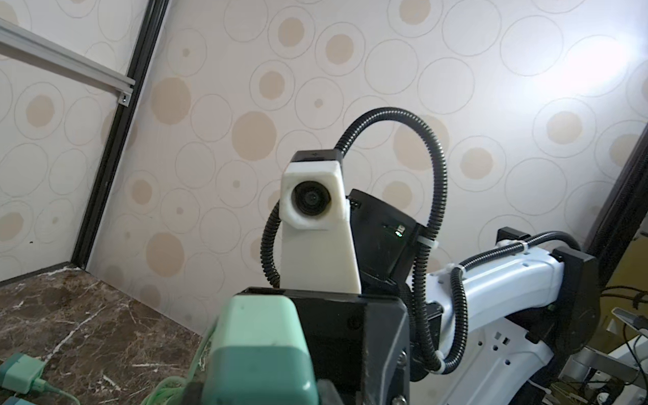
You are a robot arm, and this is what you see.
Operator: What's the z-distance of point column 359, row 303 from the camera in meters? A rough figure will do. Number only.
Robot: 0.20
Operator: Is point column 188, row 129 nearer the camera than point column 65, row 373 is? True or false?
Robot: False.
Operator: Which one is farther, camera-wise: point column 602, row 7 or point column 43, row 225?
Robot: point column 602, row 7
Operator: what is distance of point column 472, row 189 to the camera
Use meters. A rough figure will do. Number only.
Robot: 0.77
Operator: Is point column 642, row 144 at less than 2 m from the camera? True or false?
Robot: True.
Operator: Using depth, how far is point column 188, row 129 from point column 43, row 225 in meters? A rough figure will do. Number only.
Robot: 0.38
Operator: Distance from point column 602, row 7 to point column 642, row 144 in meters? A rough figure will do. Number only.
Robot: 0.24
